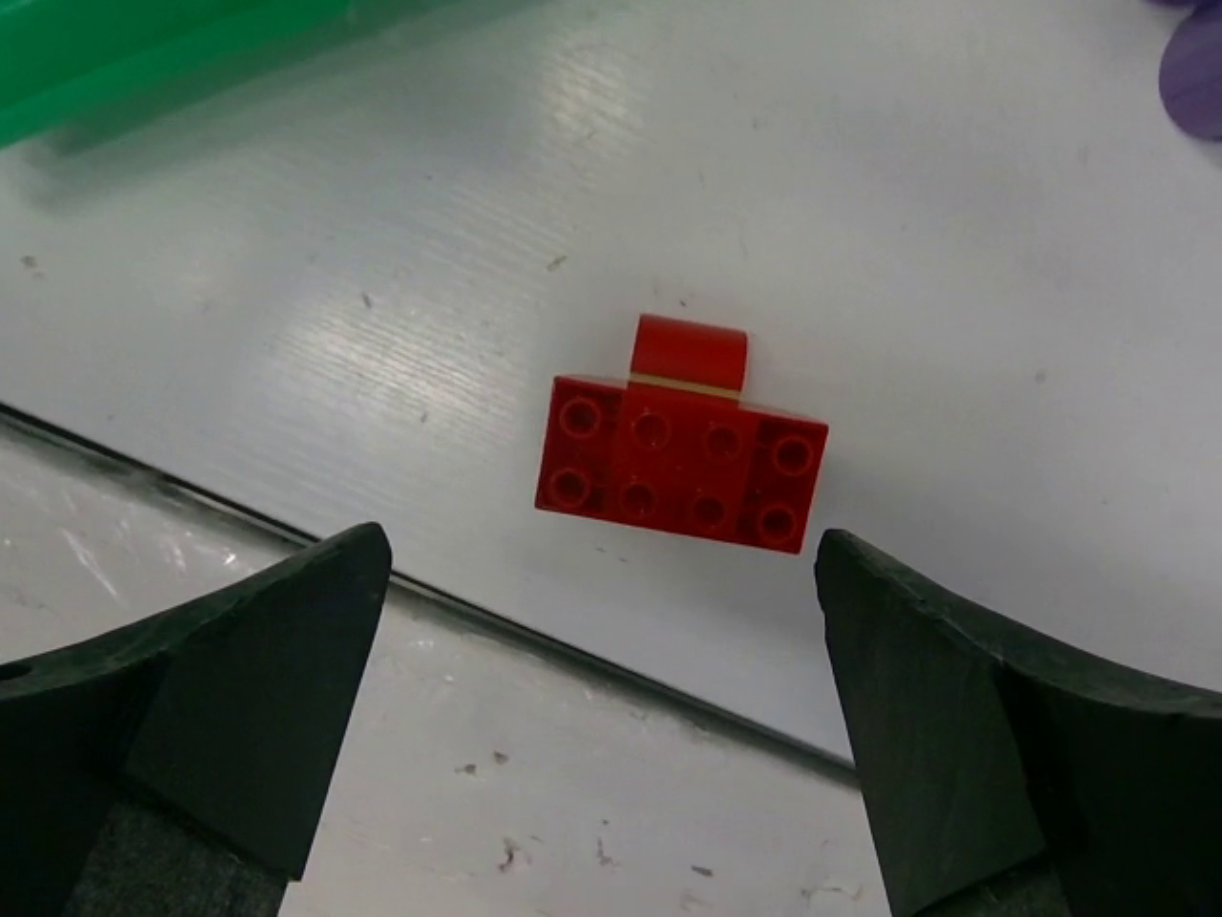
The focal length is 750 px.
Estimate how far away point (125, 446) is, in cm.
23.7
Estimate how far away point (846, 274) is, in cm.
21.8
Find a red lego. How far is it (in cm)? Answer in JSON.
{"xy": [663, 453], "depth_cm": 17.0}
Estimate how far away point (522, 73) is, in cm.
21.1
